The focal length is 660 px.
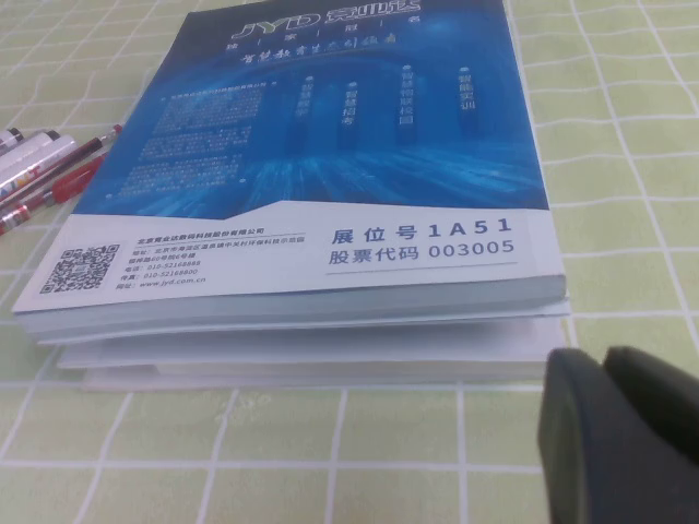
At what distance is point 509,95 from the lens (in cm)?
31.7

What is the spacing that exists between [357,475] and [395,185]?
0.119 metres

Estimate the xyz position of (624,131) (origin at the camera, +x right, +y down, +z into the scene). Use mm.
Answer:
(155, -76, 365)

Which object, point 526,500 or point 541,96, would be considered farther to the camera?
point 541,96

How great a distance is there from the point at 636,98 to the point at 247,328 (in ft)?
0.896

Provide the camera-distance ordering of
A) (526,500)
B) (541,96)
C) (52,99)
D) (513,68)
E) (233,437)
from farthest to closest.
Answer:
1. (52,99)
2. (541,96)
3. (513,68)
4. (233,437)
5. (526,500)

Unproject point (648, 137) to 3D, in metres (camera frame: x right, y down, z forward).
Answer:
(0.165, -0.071, 0.358)

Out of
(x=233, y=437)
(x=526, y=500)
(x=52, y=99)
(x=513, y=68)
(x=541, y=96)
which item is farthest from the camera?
(x=52, y=99)

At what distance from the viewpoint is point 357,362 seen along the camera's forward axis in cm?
26.4

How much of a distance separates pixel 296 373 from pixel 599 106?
9.64 inches

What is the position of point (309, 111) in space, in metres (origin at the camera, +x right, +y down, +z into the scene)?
(-0.016, -0.081, 0.338)

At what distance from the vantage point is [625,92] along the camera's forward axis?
392 mm

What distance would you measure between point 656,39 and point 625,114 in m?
0.092

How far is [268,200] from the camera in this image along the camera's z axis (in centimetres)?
29.1

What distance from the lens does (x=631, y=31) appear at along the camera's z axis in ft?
1.454

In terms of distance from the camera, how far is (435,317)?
0.241m

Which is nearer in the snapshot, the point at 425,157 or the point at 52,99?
the point at 425,157

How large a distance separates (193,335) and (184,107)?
0.154 metres

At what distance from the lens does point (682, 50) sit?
0.417 metres

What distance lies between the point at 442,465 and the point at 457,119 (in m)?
0.158

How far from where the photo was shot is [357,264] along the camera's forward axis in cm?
24.7

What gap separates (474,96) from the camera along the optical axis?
320 mm
